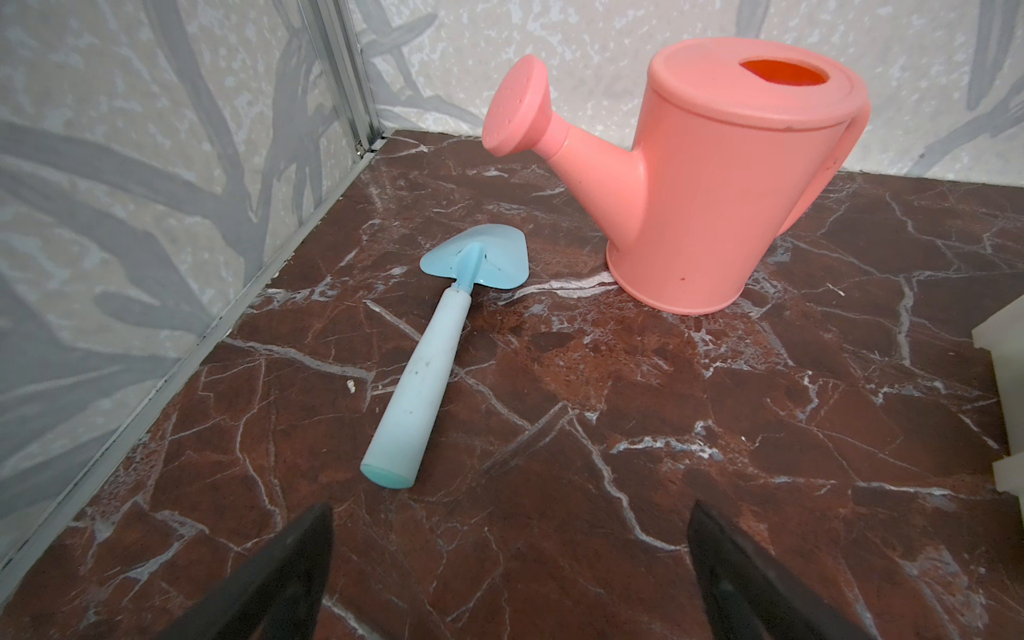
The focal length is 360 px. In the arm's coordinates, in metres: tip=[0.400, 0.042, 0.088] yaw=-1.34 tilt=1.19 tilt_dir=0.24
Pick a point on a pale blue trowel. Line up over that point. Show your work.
Pale blue trowel: at (481, 256)
Going straight down, the gripper lands at: (512, 578)
Gap right in the picture ≈ -0.017 m
Gap up in the picture ≈ 0.158 m
Picture right, in the arm's axes = (cos(yaw), sin(yaw)) = (cos(-1.34), sin(-1.34)) = (0.229, -0.973)
Picture up, in the arm's axes = (-sin(yaw), cos(yaw)) = (0.973, 0.229)
Move = gap right × picture right + gap up × picture up = -0.017 × (0.229, -0.973) + 0.158 × (0.973, 0.229) = (0.150, 0.053) m
New position = tip + move = (0.400, 0.042) + (0.150, 0.053) = (0.550, 0.095) m
Distance to move = √(0.150² + 0.053²) = 0.159 m
Lined up already (within 0.02 m)? 0.159 ≥ 0.02, so no
